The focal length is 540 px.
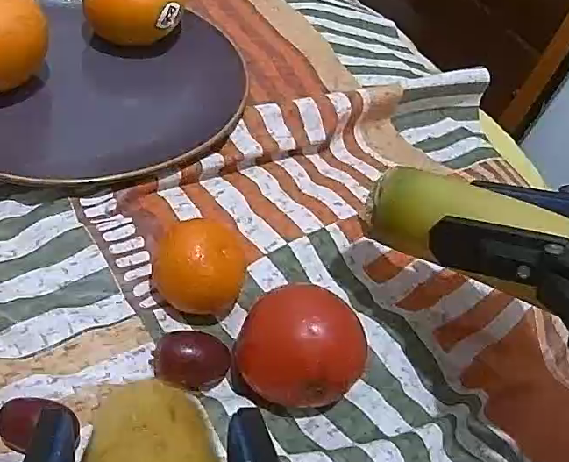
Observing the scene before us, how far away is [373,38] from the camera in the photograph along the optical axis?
465 mm

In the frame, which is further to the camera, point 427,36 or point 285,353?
point 427,36

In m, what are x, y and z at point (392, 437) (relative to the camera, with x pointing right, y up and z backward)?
(0.042, -0.073, -0.184)

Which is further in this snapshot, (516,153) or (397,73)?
(516,153)

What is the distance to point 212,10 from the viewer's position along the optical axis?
391 millimetres

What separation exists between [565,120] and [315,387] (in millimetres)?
1339

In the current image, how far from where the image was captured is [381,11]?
2.08 m

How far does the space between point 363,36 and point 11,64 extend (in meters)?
0.31

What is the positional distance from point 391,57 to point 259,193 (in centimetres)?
24.6

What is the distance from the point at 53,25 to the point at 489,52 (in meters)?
2.02

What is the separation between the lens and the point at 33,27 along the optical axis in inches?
10.03

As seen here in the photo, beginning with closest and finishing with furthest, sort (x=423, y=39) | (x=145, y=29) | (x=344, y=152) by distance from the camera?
1. (x=145, y=29)
2. (x=344, y=152)
3. (x=423, y=39)

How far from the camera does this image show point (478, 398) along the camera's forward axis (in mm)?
220

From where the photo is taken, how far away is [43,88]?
28.3 centimetres

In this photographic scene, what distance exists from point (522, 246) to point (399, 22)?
84.00 inches

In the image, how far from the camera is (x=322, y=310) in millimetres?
187

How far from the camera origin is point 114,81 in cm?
30.2

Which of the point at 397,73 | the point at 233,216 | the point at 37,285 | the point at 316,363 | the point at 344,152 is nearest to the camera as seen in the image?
the point at 316,363

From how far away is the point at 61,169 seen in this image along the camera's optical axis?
234 millimetres

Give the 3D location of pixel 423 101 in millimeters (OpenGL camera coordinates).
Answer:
(106, 95, -383)

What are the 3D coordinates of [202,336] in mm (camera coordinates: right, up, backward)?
(-30, -38, -192)

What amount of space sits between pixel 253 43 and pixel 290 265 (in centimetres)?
19.8

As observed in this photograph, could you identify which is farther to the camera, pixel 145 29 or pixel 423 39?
pixel 423 39
